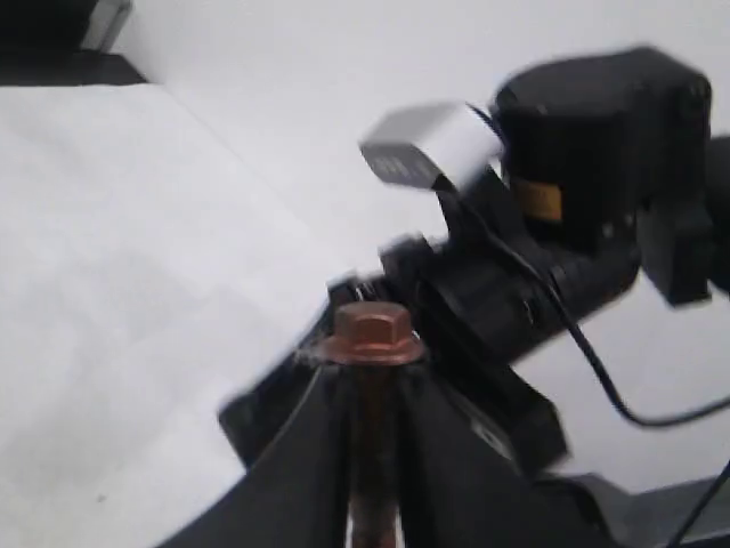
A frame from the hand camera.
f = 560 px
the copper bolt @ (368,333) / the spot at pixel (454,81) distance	523 millimetres.
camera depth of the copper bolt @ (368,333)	110 millimetres.
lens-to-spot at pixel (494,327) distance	242 millimetres.
